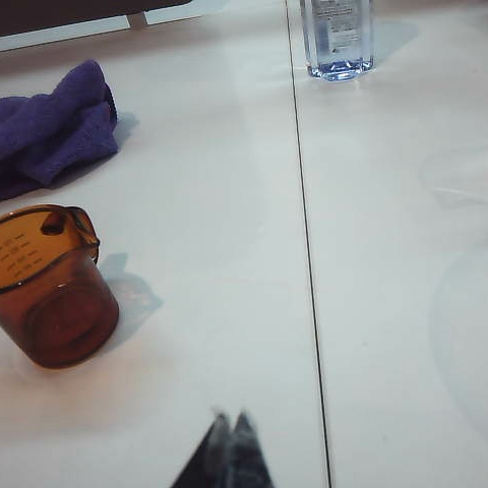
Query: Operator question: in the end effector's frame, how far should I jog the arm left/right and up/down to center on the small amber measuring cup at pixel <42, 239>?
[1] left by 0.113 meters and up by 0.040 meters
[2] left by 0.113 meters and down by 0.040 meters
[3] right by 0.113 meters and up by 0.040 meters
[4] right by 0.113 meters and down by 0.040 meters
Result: 2
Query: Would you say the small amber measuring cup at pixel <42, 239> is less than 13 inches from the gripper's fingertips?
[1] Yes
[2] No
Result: 1
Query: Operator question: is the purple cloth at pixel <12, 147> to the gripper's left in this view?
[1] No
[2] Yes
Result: 2
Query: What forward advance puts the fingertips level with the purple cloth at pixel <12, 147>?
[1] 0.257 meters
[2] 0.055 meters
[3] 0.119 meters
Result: 1
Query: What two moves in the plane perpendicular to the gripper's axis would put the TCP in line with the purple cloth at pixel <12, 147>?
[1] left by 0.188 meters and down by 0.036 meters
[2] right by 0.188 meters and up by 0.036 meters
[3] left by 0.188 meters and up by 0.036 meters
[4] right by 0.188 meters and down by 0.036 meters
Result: 1
